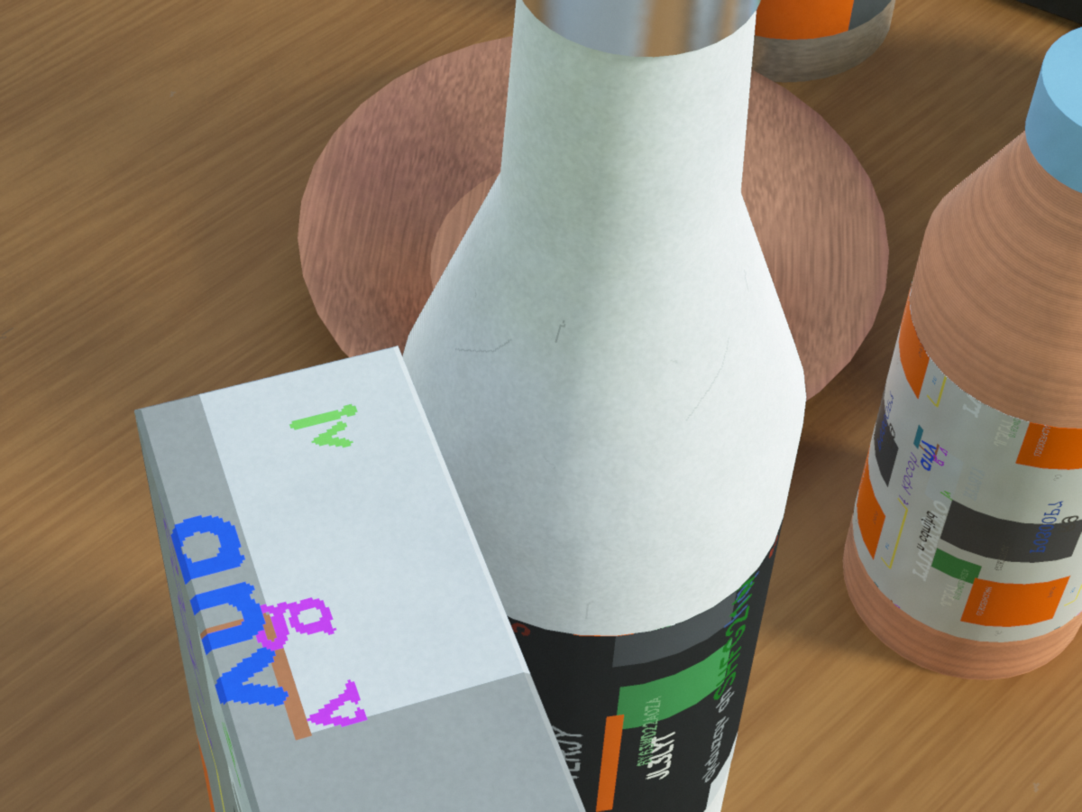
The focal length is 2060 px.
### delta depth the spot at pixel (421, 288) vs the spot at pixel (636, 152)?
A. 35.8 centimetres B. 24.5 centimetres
B.

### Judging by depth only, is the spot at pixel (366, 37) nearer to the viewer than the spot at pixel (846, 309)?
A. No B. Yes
A.

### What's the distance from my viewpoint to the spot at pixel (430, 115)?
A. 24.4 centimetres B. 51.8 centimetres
B.

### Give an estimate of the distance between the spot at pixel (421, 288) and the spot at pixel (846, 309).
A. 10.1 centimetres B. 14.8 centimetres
A.

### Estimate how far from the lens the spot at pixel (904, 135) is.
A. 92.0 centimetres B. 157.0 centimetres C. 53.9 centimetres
C.

